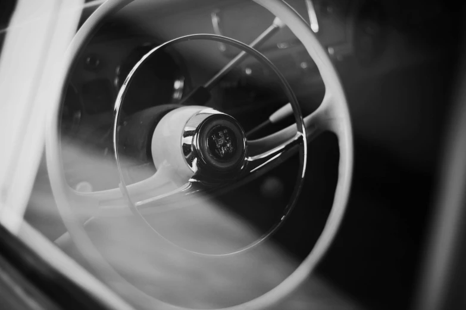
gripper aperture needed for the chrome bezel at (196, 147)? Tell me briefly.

roughly 8 centimeters

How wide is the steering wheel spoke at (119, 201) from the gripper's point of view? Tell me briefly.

Looks like 3 centimeters.

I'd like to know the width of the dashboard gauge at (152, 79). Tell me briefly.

About 11 centimeters.

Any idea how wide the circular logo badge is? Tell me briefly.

Approximately 4 centimeters.

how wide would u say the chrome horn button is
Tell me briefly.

My estimate is 8 centimeters.

